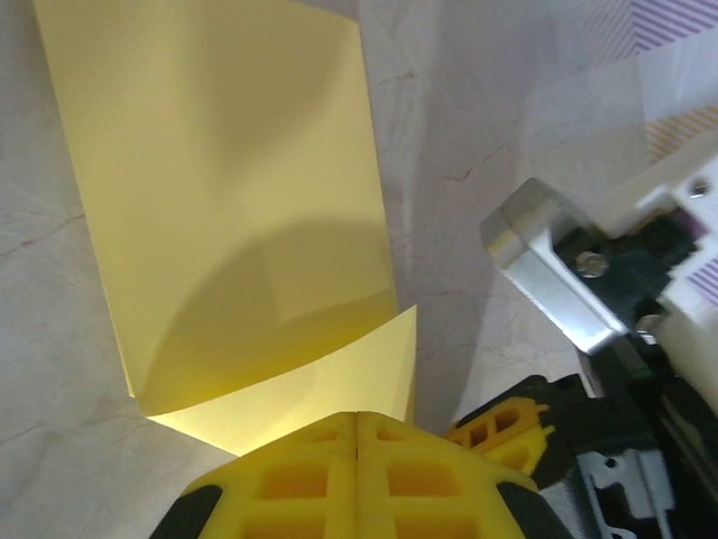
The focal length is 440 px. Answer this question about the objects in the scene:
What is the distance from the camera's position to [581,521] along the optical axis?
11.5 centimetres

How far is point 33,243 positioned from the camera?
0.281 ft

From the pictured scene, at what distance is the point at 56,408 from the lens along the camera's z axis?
0.09 metres

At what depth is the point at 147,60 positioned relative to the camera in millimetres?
103

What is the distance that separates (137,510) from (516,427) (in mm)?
109

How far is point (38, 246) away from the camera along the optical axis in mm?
86

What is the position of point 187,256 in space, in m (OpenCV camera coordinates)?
(-0.041, -0.004, 0.108)

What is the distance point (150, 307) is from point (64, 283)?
18 millimetres

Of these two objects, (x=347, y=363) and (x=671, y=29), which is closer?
(x=347, y=363)

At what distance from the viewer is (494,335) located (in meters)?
0.22

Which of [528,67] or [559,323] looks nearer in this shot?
[559,323]

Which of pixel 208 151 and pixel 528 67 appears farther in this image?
pixel 528 67

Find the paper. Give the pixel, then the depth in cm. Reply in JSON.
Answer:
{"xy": [224, 202], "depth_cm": 11.7}

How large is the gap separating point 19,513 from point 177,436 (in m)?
0.03

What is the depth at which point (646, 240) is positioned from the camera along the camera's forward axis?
0.302 ft

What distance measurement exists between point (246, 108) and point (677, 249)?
11.0 centimetres

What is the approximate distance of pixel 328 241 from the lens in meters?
0.14

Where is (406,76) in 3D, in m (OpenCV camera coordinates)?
(0.022, -0.079, 0.178)
